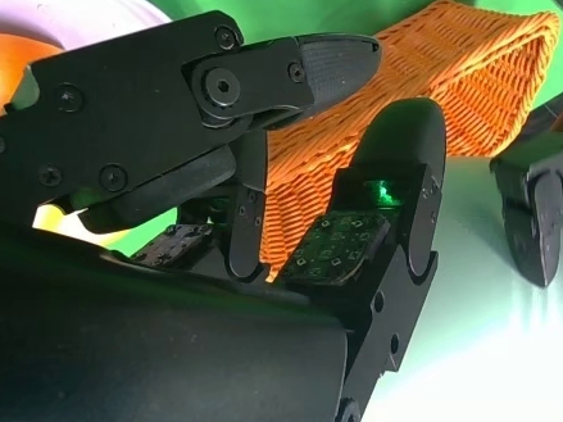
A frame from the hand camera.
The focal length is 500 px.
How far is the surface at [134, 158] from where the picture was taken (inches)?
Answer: 3.0 in.
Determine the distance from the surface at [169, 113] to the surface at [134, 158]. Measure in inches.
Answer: 0.4 in.
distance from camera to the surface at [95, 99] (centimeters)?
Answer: 7.4 cm.
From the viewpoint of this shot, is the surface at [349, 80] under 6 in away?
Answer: Yes.
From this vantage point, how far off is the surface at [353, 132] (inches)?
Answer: 13.0 in.
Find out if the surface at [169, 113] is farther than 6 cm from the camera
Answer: Yes.
